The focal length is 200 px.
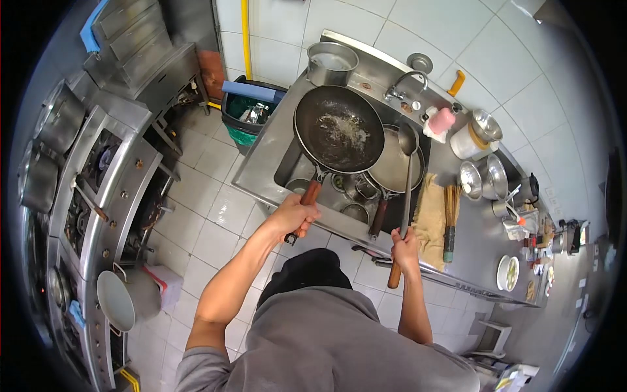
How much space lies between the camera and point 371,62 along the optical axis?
68.6cm

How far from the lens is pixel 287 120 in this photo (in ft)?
2.072

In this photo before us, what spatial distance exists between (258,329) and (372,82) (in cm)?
96.8

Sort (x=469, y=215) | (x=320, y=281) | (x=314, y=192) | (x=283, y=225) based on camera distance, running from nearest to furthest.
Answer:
(x=283, y=225), (x=314, y=192), (x=320, y=281), (x=469, y=215)

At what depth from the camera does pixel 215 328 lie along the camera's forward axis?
0.936 feet

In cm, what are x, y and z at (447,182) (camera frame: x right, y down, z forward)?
(54.8, -6.2, 70.6)

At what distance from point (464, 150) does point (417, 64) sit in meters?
0.420

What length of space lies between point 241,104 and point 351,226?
1.031 metres

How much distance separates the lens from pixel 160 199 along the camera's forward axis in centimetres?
111.8

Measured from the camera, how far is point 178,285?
41.35 inches

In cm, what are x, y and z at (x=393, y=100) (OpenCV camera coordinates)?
(33.8, -42.0, 74.9)

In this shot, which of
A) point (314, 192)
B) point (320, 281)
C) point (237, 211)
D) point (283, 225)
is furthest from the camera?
point (237, 211)

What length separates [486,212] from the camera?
2.498ft

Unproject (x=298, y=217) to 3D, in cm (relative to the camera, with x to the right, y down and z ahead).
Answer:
(-3.2, 3.7, 36.9)

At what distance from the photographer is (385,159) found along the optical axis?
2.606ft

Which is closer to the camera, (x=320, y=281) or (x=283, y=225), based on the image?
(x=283, y=225)

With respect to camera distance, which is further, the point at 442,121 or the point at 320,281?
the point at 442,121

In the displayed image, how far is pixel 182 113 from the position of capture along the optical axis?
4.660 ft

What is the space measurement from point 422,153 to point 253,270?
747 mm

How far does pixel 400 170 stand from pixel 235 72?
1.127m

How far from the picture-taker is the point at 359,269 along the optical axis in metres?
1.430

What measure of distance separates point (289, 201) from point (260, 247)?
0.353 ft
